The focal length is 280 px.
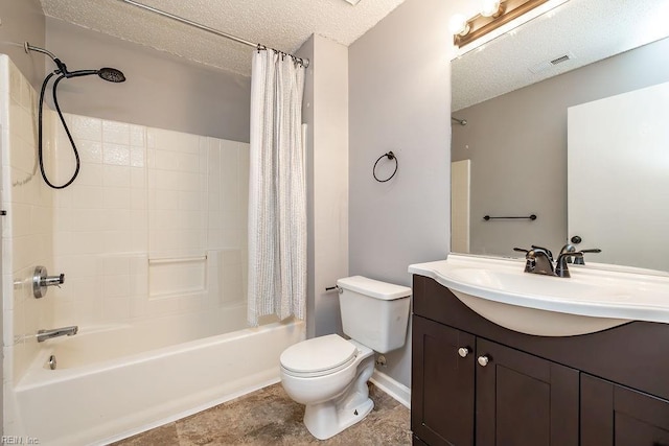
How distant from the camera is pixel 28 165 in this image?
56.3 inches

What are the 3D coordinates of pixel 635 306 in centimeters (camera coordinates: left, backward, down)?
(-69, -64, 19)

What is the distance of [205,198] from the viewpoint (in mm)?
2326

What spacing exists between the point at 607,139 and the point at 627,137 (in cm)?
5

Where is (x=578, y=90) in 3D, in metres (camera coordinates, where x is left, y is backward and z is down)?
(-0.94, -1.08, -0.51)

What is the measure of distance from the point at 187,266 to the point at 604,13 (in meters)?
2.74

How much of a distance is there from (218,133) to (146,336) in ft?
5.62

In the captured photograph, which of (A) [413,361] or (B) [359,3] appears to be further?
(B) [359,3]

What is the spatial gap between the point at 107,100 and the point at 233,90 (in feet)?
3.09

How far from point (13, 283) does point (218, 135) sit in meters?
1.68

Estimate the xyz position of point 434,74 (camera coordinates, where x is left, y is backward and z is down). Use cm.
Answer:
(-53, -150, -79)

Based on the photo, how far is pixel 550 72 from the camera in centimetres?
116

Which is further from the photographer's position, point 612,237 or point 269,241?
point 269,241

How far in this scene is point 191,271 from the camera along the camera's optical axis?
7.47 feet

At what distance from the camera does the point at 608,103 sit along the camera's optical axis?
1003 millimetres

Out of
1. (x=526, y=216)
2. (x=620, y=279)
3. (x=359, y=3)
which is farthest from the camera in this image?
(x=359, y=3)

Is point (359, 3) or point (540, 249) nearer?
point (540, 249)

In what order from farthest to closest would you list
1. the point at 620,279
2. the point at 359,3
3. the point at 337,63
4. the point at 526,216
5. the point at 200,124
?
the point at 200,124 → the point at 337,63 → the point at 359,3 → the point at 526,216 → the point at 620,279

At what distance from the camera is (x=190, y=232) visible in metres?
2.27

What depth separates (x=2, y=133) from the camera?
1.18 m

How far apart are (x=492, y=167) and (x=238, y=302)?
2.15 meters

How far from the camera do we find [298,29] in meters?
1.87

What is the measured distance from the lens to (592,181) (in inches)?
41.2
